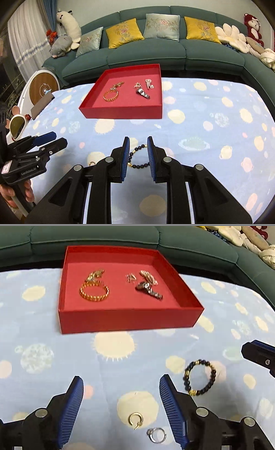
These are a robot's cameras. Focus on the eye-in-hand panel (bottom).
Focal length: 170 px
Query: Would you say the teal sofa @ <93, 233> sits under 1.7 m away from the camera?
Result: Yes
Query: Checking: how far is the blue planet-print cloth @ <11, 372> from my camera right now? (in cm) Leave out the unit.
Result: 18.2
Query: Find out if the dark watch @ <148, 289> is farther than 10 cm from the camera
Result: Yes
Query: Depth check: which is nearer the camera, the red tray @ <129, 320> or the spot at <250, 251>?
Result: red tray @ <129, 320>
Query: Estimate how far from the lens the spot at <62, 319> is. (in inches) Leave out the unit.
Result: 8.5
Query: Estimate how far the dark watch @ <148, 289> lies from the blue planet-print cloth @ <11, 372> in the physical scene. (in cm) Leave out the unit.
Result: 29.3
